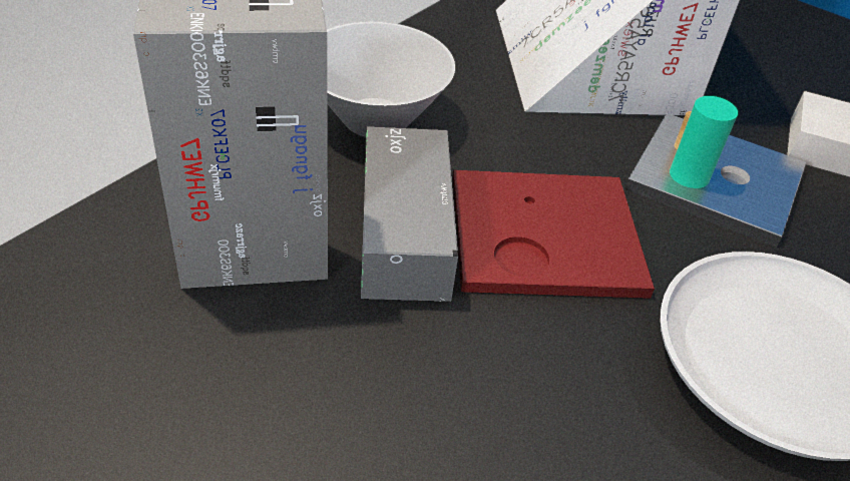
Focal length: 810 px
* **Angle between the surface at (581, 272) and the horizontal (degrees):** 0°
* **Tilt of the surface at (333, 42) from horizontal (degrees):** 61°
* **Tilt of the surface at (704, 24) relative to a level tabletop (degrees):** 90°
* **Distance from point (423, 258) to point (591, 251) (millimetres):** 112 mm
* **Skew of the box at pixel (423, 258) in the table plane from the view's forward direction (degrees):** 6°
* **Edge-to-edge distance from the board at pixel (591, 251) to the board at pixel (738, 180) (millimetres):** 5 mm
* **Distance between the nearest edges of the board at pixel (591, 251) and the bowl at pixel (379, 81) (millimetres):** 45 mm
